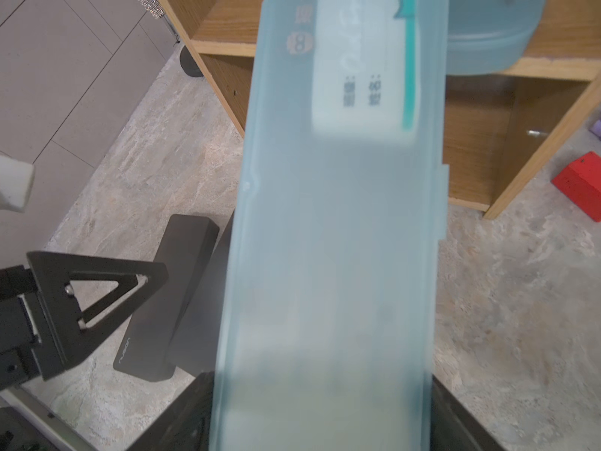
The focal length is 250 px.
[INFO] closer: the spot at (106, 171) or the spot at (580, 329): spot at (580, 329)
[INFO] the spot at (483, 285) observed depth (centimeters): 26
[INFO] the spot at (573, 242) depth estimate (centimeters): 25
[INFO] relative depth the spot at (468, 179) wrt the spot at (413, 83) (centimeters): 19
